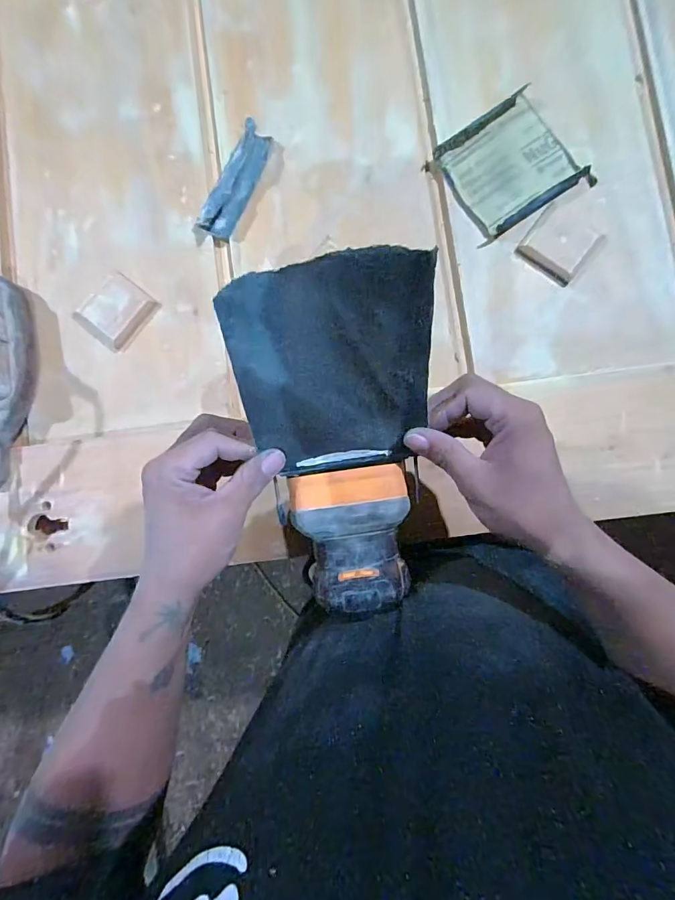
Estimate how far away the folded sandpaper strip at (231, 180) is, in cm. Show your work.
Edge pixels: (261, 134), (210, 235)
Actual size ~ 11.1 cm
Size in the image = sqrt((261 - 210)**2 + (235 - 134)**2) = 113 px
Focal length ~ 430 px
Distance from the camera = focal length * actual size / size in the image = 430 * 11.1 / 113 = 42.2 cm
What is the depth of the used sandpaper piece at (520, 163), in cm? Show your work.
Edge pixels: (459, 207), (558, 138)
Actual size ~ 11.5 cm
Size in the image = sqrt((558 - 459)**2 + (207 - 138)**2) = 121 px
Distance from the camera = focal length * actual size / size in the image = 430 * 11.5 / 121 = 40.9 cm
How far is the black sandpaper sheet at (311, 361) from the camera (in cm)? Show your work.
Edge pixels: (324, 254), (324, 473)
Actual size ~ 12.8 cm
Size in the image = 473 - 254 = 219 px
Distance from the camera = focal length * actual size / size in the image = 430 * 12.8 / 219 = 25.1 cm
